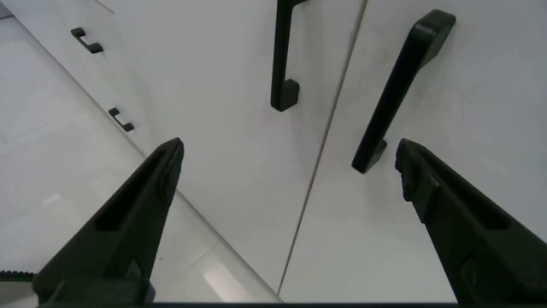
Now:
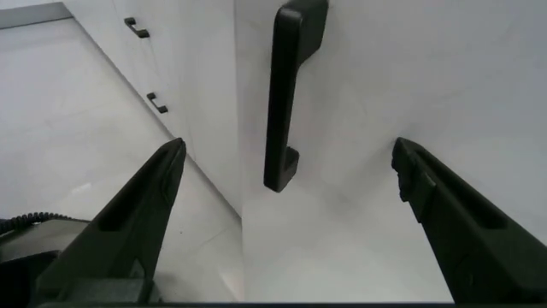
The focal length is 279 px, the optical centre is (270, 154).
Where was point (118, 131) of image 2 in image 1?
[81, 148]
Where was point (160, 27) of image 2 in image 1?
[114, 43]
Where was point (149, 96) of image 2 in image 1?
[111, 112]
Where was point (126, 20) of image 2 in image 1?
[74, 32]
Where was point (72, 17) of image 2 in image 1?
[12, 16]
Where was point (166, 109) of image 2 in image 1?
[132, 127]
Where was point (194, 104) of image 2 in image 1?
[163, 128]
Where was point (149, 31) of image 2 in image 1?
[101, 44]
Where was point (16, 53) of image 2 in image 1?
out of view
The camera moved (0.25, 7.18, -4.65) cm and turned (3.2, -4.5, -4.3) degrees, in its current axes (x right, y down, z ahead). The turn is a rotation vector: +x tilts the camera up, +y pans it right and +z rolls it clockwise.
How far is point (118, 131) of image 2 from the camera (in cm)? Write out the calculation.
In image 1: (81, 148)
Lens distortion: small
With the camera's turn undone = (81, 148) rotated by (-3.2, 4.5, 4.3) degrees = (112, 151)
Parallax in y = 151 - 131 = 20 px
Pixels from centre = 151 - 154 = -3 px
Depth = (focal length × move down - pixels from centre × move ahead) / parallax = (279 × 7.18 - (-3) × (-4.65)) / 20 = (2003.22 - 13.95) / 20 = 1989.27 / 20 = 99.5 cm
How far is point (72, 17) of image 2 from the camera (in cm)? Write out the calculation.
In image 1: (12, 16)
Lens distortion: small
With the camera's turn undone = (12, 16) rotated by (-3.2, 4.5, 4.3) degrees = (65, 26)
Parallax in y = 26 - 17 = 9 px, too small to triangulate
Estimated depth ≈ 139.1 cm
